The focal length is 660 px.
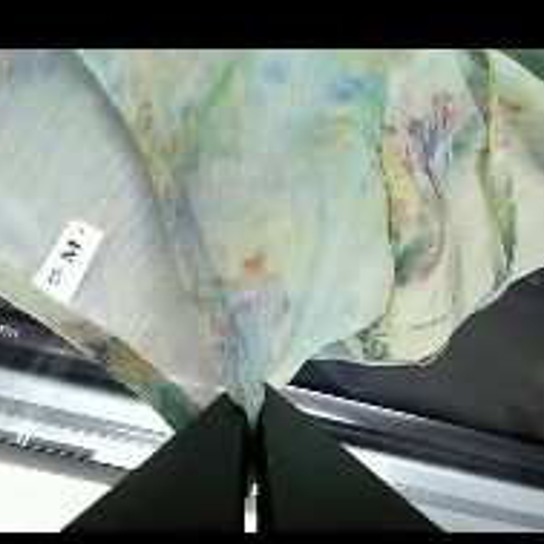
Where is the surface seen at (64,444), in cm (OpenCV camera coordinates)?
(-10.5, 8.7, 32.4)

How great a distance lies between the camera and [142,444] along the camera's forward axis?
325mm

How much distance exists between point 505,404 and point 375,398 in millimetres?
66

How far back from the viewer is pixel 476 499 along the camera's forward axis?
0.339 meters

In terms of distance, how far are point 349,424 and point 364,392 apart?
0.018 metres

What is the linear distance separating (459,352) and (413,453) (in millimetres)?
56

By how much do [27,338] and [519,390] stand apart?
0.797ft

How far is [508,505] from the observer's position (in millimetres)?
341

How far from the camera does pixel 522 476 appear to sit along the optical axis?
33.8 cm

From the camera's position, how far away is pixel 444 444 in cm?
33.2

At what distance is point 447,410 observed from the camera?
0.330 meters

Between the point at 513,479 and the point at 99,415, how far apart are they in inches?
8.44

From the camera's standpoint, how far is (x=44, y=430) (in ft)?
1.057

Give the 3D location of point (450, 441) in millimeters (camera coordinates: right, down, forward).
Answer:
(90, 86, 332)

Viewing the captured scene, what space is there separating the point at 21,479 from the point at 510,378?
0.254 m

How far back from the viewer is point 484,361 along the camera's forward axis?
1.068ft

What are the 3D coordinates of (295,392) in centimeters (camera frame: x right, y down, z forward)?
(1.2, 6.0, 32.5)

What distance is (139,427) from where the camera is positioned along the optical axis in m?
0.323
